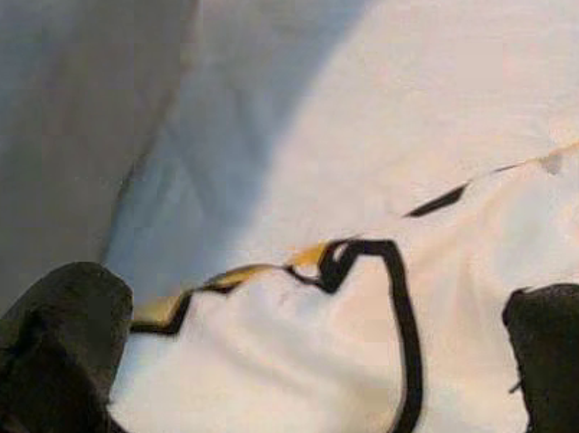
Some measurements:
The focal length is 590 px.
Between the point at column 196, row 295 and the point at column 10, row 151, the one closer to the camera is the point at column 10, row 151.
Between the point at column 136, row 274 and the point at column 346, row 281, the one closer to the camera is the point at column 346, row 281.
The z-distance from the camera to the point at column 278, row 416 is 18 centimetres.
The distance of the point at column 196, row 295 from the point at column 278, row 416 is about 6 centimetres.
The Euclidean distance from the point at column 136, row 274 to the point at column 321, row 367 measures 10 centimetres.
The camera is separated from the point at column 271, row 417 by 18 centimetres.
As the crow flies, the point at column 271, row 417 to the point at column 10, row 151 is 12 centimetres.
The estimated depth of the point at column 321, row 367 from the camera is 19 centimetres.
